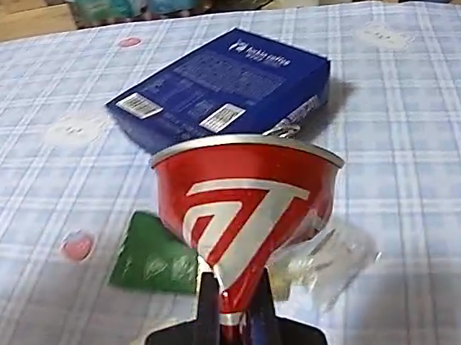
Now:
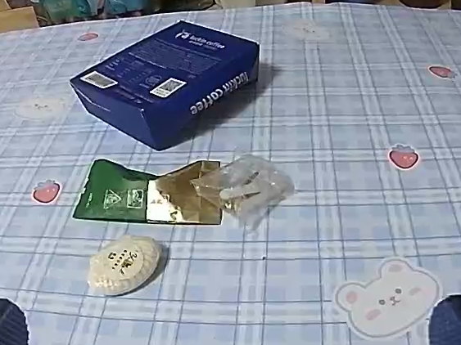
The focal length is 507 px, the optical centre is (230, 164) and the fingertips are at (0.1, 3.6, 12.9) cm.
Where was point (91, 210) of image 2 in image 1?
[130, 278]
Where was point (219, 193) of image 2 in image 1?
[286, 265]
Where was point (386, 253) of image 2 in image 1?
out of view
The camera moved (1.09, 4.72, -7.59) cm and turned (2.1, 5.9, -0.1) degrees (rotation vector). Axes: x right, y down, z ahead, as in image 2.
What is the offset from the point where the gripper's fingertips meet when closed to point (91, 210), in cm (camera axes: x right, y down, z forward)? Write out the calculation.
Same point in image 1: (130, 278)
Lens distortion: small
Without the rotation = (130, 278) rotated by (-2.1, -5.9, 0.1) degrees = (73, 301)
Parallax in y = 301 - 210 = 91 px
Pixels from centre = 301 - 164 = 137 px
Depth = (focal length * move down - pixels from centre * move ahead) / parallax = (507 * 4.72 - 137 * (-7.59)) / 91 = (2393.04 - (-1039.83)) / 91 = 3432.87 / 91 = 37.7 cm
Right of the camera ~ -10.7 cm
Down from the camera ~ 3.5 cm
Offset = (right, down, depth) - fingertips = (-10.7, 3.5, 37.7) - (0.1, 3.6, 12.9) = (-10.8, -0.1, 24.8) cm
Between the fingers? no
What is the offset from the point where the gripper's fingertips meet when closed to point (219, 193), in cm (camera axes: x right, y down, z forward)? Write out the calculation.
Same point in image 1: (286, 265)
Lens distortion: small
Without the rotation = (286, 265) rotated by (-2.1, -5.9, 0.1) degrees = (234, 284)
Parallax in y = 284 - 193 = 91 px
Pixels from centre = 284 - 164 = 120 px
Depth = (focal length * move down - pixels from centre * move ahead) / parallax = (507 * 4.72 - 120 * (-7.59)) / 91 = (2393.04 - (-910.8)) / 91 = 3303.84 / 91 = 36.3 cm
Right of the camera = (x - centre x) * depth / focal length = (219 - 230) * 36.3 / 507 = -0.8 cm
Down from the camera = (y - centre y) * depth / focal length = (193 - 164) * 36.3 / 507 = 2.1 cm
Offset = (right, down, depth) - fingertips = (-0.8, 2.1, 36.3) - (0.1, 3.6, 12.9) = (-0.9, -1.5, 23.4) cm
Between the fingers? no
